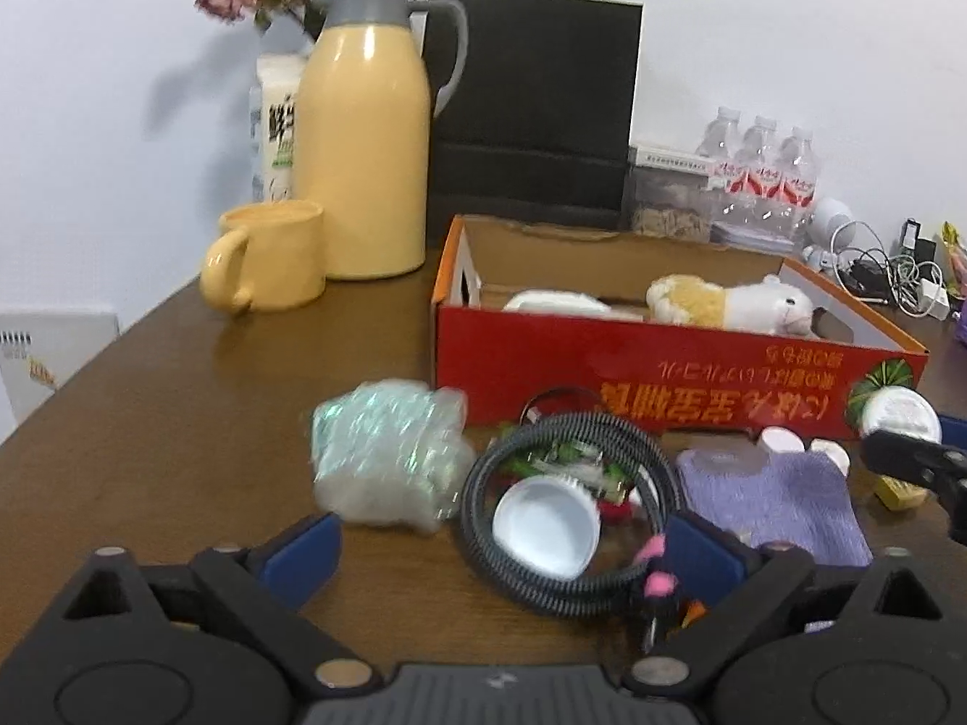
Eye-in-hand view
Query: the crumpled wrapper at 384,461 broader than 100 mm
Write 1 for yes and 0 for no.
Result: 0
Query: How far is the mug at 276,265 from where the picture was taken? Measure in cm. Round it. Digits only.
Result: 42
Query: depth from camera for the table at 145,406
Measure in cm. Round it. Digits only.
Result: 29
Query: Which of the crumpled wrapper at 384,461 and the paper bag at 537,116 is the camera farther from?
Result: paper bag
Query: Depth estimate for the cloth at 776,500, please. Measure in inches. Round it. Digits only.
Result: 10
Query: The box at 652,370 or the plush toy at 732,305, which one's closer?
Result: box
